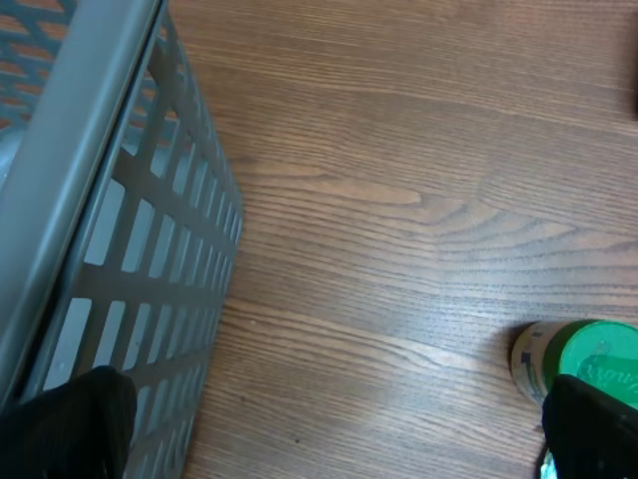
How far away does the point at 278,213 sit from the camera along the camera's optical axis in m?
0.37

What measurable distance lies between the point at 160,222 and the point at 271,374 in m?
0.21

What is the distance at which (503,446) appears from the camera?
323 mm

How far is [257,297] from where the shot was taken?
1.177 feet

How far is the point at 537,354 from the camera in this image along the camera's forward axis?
0.28 m

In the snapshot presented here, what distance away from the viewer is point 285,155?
38.1cm

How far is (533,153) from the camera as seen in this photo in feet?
1.20

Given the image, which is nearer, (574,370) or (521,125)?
(574,370)

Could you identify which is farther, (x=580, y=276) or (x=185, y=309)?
(x=580, y=276)

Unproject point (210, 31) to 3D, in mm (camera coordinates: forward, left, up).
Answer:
(412, 103, 197)

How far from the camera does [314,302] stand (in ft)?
1.16

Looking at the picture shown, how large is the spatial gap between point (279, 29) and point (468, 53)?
177 mm

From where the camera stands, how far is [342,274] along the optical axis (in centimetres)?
35.7

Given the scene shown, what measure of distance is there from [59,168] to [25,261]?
0.062 ft

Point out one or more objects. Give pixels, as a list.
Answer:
- basket [106, 200]

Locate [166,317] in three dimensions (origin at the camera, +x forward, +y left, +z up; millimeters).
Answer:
(204, 71, -36)

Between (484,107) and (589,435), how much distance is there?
0.35 m

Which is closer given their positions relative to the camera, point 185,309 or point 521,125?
point 185,309
